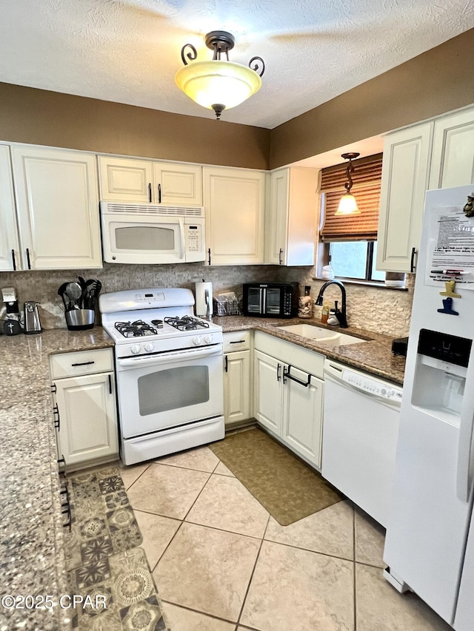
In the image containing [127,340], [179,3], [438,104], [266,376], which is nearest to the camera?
[179,3]

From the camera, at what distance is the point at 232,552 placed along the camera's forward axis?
1.83 metres

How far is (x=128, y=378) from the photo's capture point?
7.88 ft

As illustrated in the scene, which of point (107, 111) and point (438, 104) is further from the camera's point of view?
point (107, 111)

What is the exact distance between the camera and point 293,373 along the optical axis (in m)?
2.49

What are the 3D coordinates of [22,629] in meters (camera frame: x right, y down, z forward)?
(-0.34, 0.50, 0.57)

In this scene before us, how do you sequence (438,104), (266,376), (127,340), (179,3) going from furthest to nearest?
(266,376)
(127,340)
(438,104)
(179,3)

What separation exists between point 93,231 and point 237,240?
1.15 m

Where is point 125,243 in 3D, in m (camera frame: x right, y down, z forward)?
(-0.81, -0.52, 2.61)

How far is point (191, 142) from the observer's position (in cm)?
277

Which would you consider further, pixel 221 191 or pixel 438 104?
pixel 221 191

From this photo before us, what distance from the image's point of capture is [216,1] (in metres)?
1.42

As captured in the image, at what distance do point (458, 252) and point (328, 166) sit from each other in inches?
74.6

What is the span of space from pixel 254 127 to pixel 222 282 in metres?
1.34

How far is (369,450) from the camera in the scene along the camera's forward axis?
1877mm

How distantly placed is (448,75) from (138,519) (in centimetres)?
281

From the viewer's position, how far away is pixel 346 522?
2029mm

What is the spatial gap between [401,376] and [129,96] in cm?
239

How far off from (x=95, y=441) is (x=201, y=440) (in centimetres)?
77

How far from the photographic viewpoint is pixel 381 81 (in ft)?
6.68

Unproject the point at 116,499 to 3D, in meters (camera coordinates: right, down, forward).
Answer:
(-0.74, 1.13, 2.20)

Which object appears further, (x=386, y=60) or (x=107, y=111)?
(x=107, y=111)

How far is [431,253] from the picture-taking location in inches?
54.2
